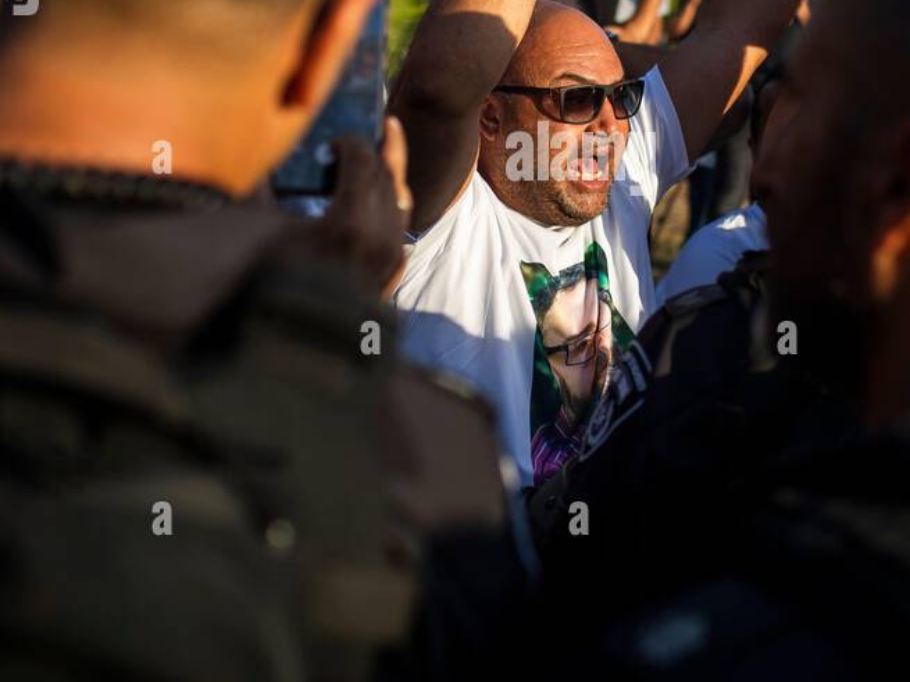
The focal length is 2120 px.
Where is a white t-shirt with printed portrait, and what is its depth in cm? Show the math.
Pixel: (542, 296)
Edge pixels: (480, 389), (668, 93)
Apparent size = √((668 - 480)² + (389 - 93)²) = 351 px
Physical size ≈ 33.7 cm
Depth = focal length × physical size / apparent size = 2120 × 33.7 / 351 = 203.5 cm
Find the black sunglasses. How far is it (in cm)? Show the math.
Pixel: (585, 99)
Edge pixels: (495, 93), (642, 100)
Apparent size = √((642 - 495)² + (100 - 93)²) = 147 px
Physical size ≈ 14.9 cm
Depth = focal length × physical size / apparent size = 2120 × 14.9 / 147 = 214.9 cm
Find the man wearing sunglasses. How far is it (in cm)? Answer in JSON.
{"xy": [567, 135], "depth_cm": 211.5}
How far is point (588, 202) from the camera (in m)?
2.10
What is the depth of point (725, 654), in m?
1.19
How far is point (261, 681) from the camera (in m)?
1.10
